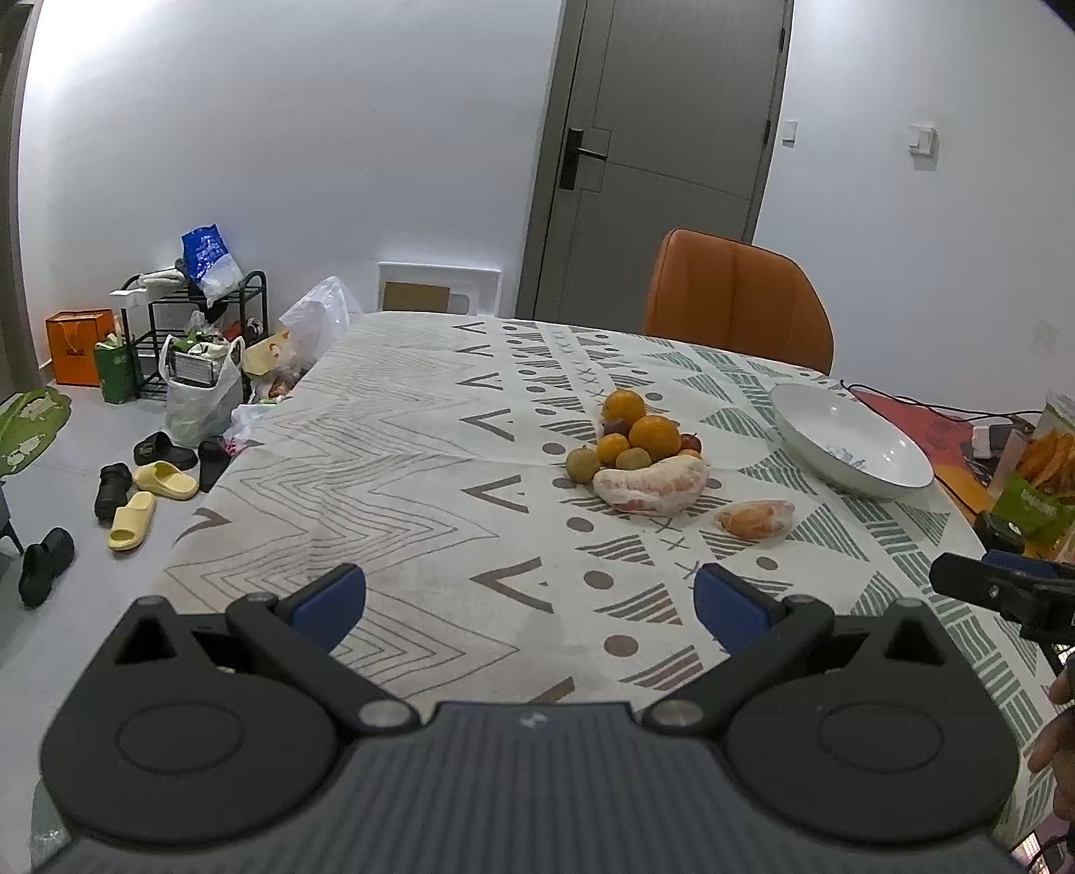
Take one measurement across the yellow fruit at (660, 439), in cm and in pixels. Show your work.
True size: about 4.2 cm
Endpoints: (635, 422), (678, 452)
Size in the image = sqrt((678 - 635)^2 + (452 - 422)^2) = 52 px
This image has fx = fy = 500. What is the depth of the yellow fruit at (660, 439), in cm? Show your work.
Distance = focal length * true size / size in the image = 500 * 4.2 / 52 = 40.4 cm
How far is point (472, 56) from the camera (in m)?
1.344
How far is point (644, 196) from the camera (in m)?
1.665
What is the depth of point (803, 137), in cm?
134.3
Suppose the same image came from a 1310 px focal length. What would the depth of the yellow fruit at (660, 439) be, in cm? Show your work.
Distance = focal length * true size / size in the image = 1310 * 4.2 / 52 = 105.8 cm
